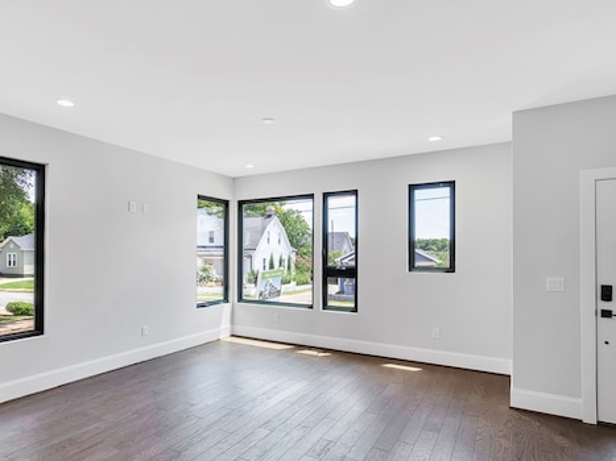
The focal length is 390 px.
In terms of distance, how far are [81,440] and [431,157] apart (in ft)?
15.6

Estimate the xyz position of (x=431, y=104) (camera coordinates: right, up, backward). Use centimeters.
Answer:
(103, 106, -353)

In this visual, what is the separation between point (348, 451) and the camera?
2.72 meters

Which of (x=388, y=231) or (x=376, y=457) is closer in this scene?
(x=376, y=457)

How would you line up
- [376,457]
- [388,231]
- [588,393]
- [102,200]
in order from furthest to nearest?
[388,231], [102,200], [588,393], [376,457]

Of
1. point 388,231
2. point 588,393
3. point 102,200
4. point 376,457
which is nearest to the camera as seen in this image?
point 376,457

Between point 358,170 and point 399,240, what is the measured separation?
3.69 feet

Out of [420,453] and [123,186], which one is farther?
[123,186]

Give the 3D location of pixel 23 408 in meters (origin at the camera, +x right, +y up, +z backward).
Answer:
(-2.50, -1.57, -3.12)

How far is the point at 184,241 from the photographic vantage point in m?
5.42

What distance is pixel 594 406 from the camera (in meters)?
3.40

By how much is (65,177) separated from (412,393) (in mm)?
4160

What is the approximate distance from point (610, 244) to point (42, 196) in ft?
16.8

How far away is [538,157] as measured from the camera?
372 centimetres

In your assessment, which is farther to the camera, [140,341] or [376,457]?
[140,341]

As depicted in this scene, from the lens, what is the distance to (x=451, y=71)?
293 centimetres

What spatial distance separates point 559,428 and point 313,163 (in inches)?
157

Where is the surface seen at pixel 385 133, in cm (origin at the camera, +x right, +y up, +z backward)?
(80, 102, -432)

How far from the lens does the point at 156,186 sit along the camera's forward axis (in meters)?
4.98

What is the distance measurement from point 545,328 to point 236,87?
3310 millimetres

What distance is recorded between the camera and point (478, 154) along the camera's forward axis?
195 inches

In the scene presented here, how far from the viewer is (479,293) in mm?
4846

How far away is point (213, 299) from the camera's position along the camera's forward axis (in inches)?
240
